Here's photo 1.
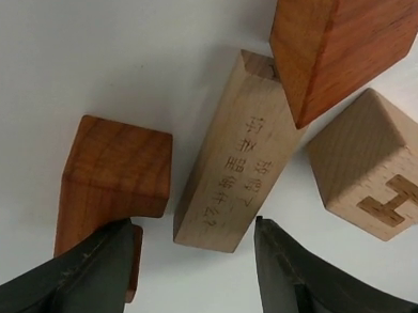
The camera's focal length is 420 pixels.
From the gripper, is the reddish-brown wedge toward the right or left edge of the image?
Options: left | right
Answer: right
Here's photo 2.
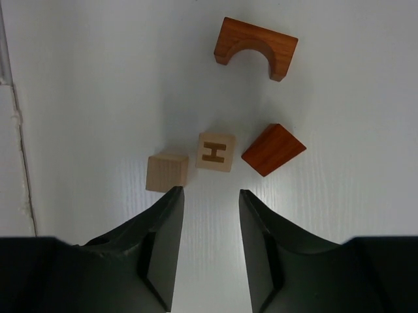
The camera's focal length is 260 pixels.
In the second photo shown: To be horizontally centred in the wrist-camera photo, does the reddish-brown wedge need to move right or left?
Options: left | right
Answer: left
